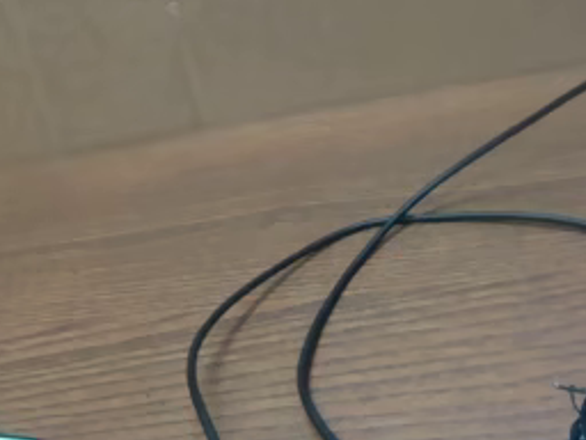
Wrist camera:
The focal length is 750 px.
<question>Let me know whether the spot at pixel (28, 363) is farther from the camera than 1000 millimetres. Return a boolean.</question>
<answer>false</answer>
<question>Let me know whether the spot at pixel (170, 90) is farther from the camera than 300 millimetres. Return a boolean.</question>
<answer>true</answer>
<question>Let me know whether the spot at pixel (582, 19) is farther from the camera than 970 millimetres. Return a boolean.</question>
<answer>false</answer>
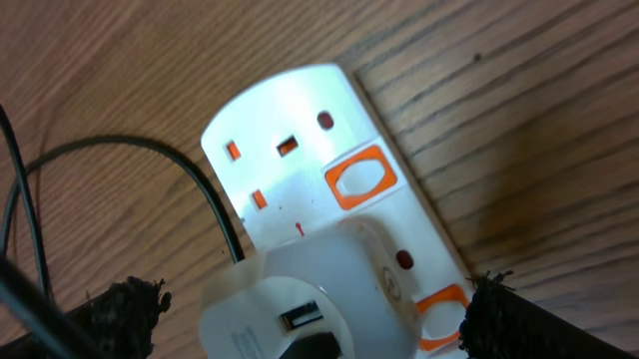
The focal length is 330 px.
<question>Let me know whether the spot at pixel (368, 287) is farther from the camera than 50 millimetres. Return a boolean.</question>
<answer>true</answer>
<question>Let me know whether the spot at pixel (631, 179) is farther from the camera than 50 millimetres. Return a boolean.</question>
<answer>true</answer>
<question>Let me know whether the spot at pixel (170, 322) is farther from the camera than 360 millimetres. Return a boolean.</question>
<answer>false</answer>
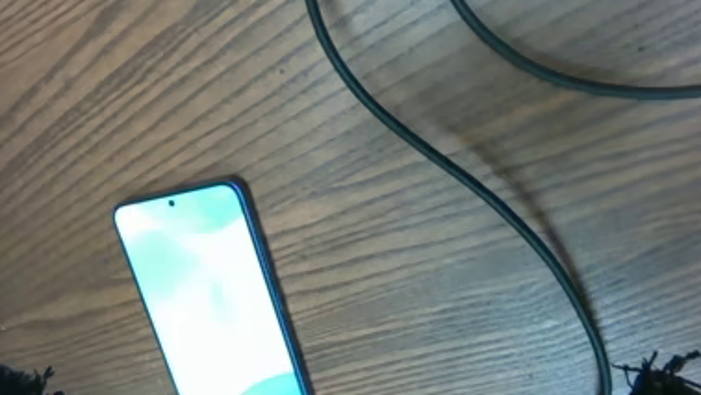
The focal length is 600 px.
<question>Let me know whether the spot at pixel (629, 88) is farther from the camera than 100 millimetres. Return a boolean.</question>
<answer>true</answer>
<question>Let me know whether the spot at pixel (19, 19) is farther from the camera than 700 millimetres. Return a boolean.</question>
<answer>false</answer>
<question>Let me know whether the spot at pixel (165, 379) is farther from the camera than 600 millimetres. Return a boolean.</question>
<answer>false</answer>
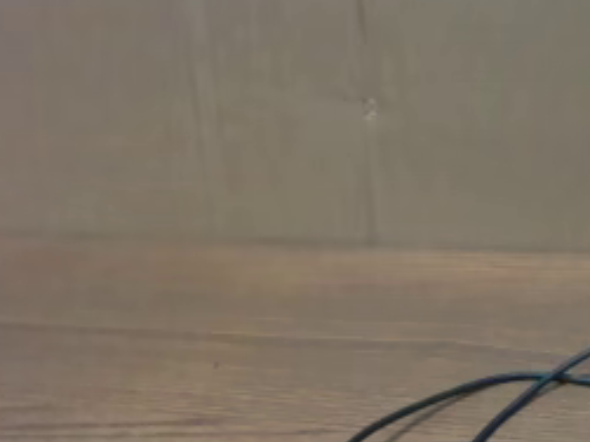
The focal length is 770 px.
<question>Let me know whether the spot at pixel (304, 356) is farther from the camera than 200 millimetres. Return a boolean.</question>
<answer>true</answer>
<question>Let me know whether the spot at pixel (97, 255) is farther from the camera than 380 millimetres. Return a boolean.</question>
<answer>true</answer>
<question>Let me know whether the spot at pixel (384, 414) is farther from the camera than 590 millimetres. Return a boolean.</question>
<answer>false</answer>
